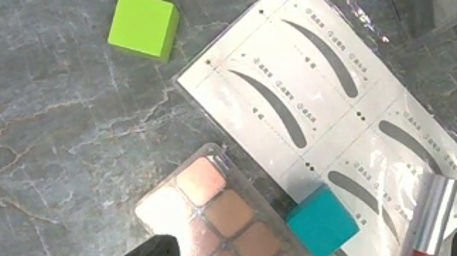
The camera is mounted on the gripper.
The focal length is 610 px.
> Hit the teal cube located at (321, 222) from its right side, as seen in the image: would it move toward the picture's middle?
Yes.
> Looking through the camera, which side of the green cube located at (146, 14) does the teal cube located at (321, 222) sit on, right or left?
Right.
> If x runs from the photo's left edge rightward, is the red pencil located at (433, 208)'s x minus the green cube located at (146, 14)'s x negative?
No.
